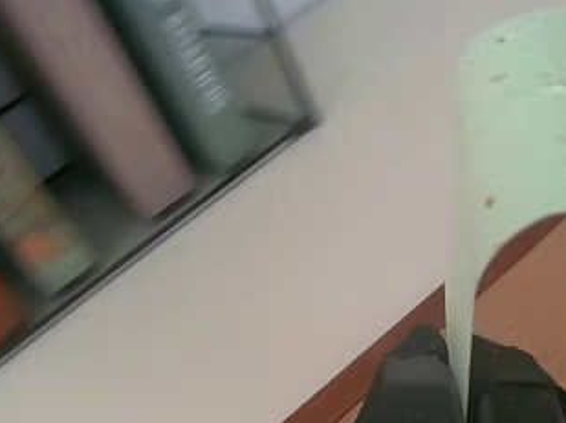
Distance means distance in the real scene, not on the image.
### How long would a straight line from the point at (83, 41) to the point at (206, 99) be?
8.5 cm.

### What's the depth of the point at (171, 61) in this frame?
47.9 cm.

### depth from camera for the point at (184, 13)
47.6 cm.

